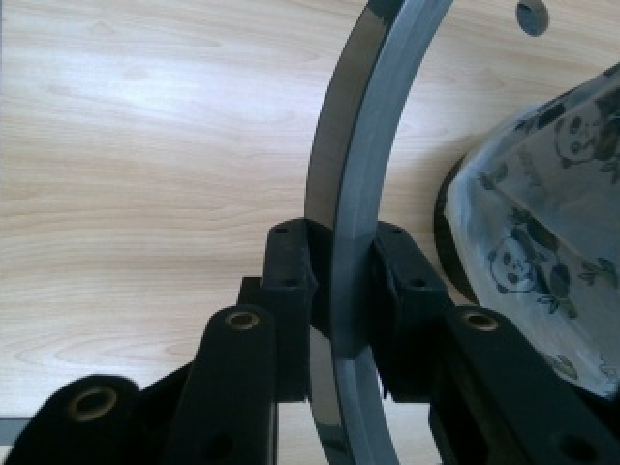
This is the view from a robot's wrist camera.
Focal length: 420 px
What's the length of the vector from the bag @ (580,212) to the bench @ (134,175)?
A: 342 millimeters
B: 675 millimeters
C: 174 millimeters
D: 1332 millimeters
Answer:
A: 342 millimeters
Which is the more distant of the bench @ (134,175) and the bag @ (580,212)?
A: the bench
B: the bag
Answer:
A: the bench
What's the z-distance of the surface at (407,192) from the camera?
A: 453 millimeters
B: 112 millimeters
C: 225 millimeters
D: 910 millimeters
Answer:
A: 453 millimeters
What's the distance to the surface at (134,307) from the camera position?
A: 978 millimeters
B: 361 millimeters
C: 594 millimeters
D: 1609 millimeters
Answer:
B: 361 millimeters
